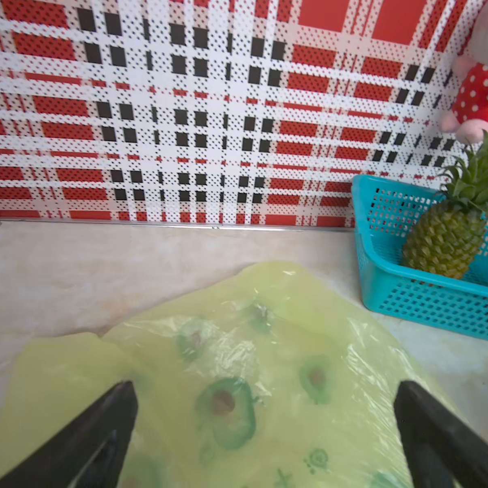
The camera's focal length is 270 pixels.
Measured along the approach axis, the fingertips are short of the teal basket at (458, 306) by 0.212 metres.
Judging by eye, the yellow-green plastic bag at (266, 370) is 0.314 metres from the camera.
Measured at the fingertips, my distance to the greenish pineapple at (445, 239) is 0.413 metres.
The lateral correction needed for the teal basket is to the right.
